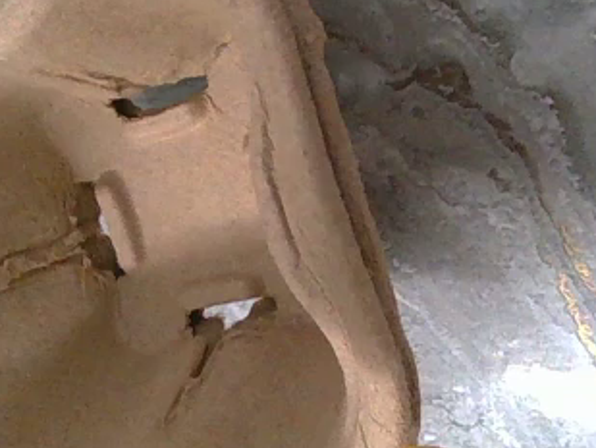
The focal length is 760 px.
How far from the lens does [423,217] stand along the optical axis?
13.7 cm

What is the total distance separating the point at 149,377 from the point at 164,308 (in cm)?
1.4

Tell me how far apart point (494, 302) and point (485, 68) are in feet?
0.14

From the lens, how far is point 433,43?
0.12 meters

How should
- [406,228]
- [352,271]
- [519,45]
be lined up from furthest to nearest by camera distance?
1. [406,228]
2. [519,45]
3. [352,271]

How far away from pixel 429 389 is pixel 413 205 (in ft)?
0.13

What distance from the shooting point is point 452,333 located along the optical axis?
0.14 meters

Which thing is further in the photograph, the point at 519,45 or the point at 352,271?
the point at 519,45

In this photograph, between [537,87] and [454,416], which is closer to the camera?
[537,87]

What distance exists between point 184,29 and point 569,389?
0.288 feet

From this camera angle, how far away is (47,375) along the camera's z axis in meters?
0.15

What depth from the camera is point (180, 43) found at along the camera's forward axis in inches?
4.52

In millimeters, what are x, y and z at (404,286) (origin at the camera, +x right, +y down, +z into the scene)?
(20, 12, 145)

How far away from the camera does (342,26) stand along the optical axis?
133 mm

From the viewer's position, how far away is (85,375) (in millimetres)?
149

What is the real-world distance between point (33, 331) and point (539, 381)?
94 millimetres

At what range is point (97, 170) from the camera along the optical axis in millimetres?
156

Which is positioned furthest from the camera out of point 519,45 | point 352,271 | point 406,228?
point 406,228

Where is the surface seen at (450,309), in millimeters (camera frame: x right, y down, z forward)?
(28, 16, 140)

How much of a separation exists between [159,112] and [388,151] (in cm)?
4.4

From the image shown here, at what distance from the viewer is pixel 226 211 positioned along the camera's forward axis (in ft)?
0.48

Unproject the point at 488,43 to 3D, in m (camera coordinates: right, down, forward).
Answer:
(0.030, -0.028, 0.118)
